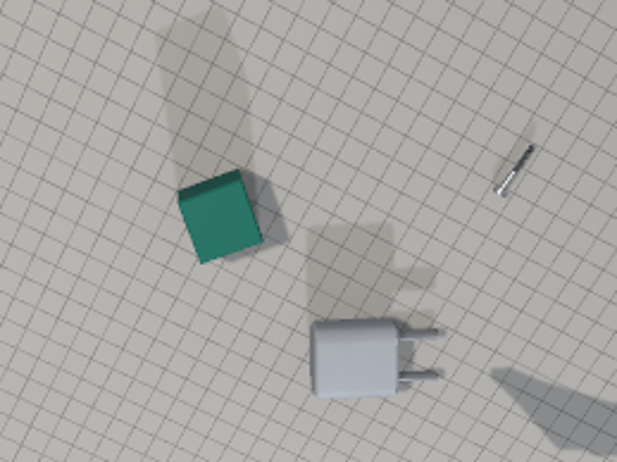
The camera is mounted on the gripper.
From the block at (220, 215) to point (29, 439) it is 5.6 inches.
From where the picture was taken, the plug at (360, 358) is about 16.4 inches away.
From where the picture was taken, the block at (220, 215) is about 15.3 inches away.
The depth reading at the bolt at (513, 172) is 16.6 inches.
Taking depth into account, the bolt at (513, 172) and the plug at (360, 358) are 3.9 inches apart.
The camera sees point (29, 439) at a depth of 16.8 inches.
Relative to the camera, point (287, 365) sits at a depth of 17.1 inches.
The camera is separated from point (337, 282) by 16.9 inches.
